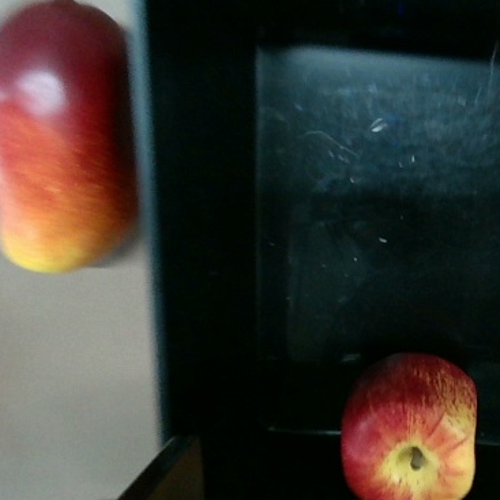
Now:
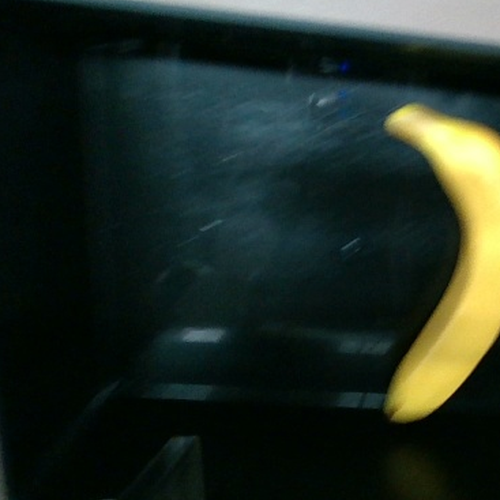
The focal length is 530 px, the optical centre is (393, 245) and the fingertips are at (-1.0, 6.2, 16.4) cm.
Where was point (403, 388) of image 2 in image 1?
out of view
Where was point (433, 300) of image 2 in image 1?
out of view
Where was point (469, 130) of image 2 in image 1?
out of view
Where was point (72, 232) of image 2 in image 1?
[244, 246]
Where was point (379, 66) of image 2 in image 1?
out of view
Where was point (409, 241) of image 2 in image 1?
out of view
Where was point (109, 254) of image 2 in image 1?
[274, 272]
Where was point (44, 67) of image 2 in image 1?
[228, 55]
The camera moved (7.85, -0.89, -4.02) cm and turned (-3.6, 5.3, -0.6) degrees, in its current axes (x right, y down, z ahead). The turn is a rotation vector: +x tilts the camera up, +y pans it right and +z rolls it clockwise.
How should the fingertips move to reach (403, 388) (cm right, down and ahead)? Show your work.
In image 1: out of view, so can't triangulate
Depth by eye ≈ 32.6 cm
Right of the camera = (x - centre x) * depth / focal length = (403 - 393) * 32.6 / 530 = 0.6 cm
Down from the camera = (y - centre y) * depth / focal length = (388 - 245) * 32.6 / 530 = 8.8 cm
From the fingertips = (right, down, depth) - fingertips = (0.6, 8.8, 32.6) - (-1.0, 6.2, 16.4) = (1.6, 2.6, 16.2) cm
Between the fingers? no
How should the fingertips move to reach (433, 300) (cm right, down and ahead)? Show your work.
In image 1: out of view, so can't triangulate
Depth by eye ≈ 34.0 cm
Right of the camera = (x - centre x) * depth / focal length = (433 - 393) * 34.0 / 530 = 2.6 cm
Down from the camera = (y - centre y) * depth / focal length = (300 - 245) * 34.0 / 530 = 3.5 cm
From the fingertips = (right, down, depth) - fingertips = (2.6, 3.5, 34.0) - (-1.0, 6.2, 16.4) = (3.6, -2.7, 17.6) cm
Between the fingers? no
